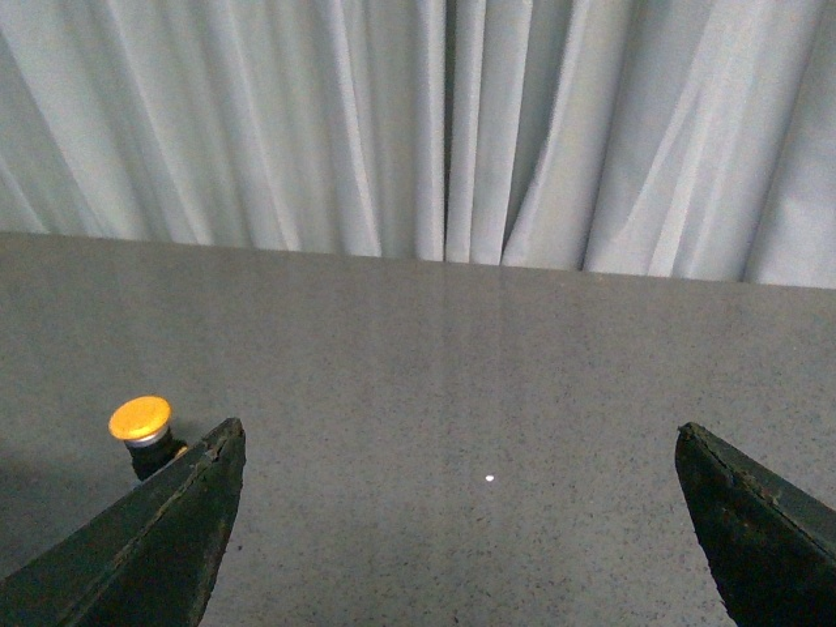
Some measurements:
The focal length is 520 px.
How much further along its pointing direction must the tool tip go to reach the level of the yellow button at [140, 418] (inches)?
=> 7.4 inches
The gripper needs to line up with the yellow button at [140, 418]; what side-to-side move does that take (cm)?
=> Left: 19.3 centimetres
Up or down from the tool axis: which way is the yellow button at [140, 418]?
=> Down
